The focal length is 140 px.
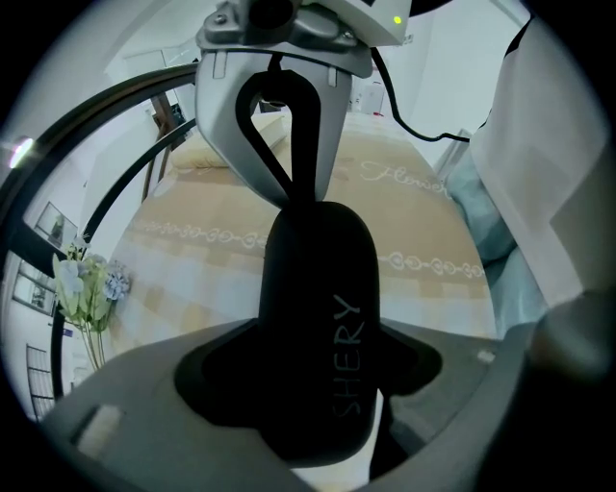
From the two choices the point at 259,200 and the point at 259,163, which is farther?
the point at 259,200

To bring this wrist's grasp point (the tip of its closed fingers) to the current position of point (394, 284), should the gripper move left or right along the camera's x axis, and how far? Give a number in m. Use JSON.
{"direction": "right", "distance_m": 0.067}

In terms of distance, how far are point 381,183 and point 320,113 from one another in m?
0.15

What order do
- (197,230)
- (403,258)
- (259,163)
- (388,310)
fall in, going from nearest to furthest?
(259,163) < (388,310) < (403,258) < (197,230)

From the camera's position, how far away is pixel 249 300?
0.11 m

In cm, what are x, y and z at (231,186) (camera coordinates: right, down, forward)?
(-11.3, -9.0, 18.7)

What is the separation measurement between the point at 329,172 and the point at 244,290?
0.383 feet

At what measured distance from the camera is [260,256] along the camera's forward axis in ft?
0.44

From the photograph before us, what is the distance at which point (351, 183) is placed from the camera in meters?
0.18

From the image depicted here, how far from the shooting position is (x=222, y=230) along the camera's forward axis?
0.492 ft

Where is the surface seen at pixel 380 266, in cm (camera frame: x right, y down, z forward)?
(6.6, 1.7, 12.5)

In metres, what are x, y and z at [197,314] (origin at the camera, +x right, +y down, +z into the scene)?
(-0.102, 0.061, 0.106)

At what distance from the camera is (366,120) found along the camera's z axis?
342mm

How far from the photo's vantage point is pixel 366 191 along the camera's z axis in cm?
17.4

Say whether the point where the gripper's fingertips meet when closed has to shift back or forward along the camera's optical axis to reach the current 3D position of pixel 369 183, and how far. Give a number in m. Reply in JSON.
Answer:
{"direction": "forward", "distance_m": 0.073}

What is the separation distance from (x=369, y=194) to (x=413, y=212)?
0.06 metres

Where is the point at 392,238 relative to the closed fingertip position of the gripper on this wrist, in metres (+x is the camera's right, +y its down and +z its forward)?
(0.078, -0.063, 0.029)

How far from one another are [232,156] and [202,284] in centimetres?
11.9

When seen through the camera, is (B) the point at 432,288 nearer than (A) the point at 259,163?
No

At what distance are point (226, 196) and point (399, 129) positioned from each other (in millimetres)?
501

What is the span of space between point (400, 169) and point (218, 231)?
28.8cm

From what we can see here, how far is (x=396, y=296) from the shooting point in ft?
0.36

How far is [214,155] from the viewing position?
189mm

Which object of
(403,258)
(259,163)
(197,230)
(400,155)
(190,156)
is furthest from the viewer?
(400,155)

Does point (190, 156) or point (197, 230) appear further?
point (190, 156)

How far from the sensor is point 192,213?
0.545 ft

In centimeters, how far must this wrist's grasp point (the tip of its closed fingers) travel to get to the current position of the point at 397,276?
7.8
